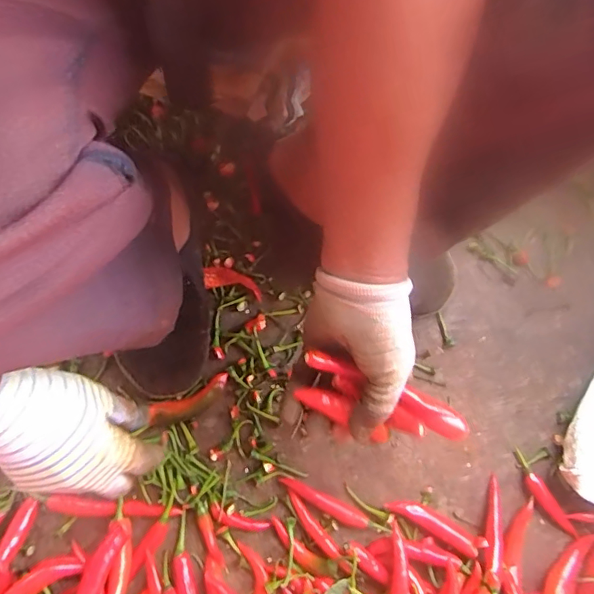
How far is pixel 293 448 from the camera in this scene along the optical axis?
515 millimetres

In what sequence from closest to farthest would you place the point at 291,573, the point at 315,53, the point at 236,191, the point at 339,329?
the point at 315,53 < the point at 339,329 < the point at 291,573 < the point at 236,191

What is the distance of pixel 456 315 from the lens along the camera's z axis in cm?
54.5

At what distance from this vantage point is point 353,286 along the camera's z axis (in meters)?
0.341

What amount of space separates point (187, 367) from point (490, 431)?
32.0 centimetres

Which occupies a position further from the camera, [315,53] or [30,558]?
[30,558]

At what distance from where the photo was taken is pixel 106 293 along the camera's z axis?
345 mm

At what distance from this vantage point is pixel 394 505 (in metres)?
0.498

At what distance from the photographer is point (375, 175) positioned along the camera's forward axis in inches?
11.03

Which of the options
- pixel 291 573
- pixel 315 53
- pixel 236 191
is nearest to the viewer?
pixel 315 53

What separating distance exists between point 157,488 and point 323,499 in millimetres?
167

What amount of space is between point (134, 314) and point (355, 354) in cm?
16.7

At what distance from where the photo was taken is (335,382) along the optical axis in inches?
15.65

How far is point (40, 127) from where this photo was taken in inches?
7.32

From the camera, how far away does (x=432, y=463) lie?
1.687 feet

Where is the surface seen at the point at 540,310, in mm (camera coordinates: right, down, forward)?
(265, 14, 534)

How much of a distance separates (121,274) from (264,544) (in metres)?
0.306

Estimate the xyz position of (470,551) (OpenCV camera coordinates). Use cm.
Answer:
(16.8, 24.6, 48.3)

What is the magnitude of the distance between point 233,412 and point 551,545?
1.133ft

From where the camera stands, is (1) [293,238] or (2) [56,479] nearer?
(2) [56,479]

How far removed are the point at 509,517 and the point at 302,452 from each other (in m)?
0.217

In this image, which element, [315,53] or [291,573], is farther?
[291,573]

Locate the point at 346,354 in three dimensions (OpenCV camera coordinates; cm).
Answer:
(3.7, 4.3, 37.4)
